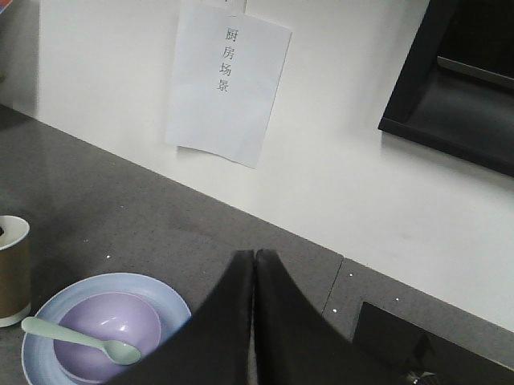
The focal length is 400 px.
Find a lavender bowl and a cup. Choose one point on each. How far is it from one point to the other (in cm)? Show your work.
Lavender bowl: at (106, 316), depth ≈ 57.1 cm
Cup: at (14, 261), depth ≈ 49.8 cm
Offset across the image ≈ 12.8 cm
Depth offset = 57.1 − 49.8 = 7.3 cm
Straight-line distance = √(offset across the image² + depth offset²) = √(12.8² + 7.3²) = 14.7 cm
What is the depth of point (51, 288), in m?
0.618
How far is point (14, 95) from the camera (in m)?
1.009
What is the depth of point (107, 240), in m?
0.732
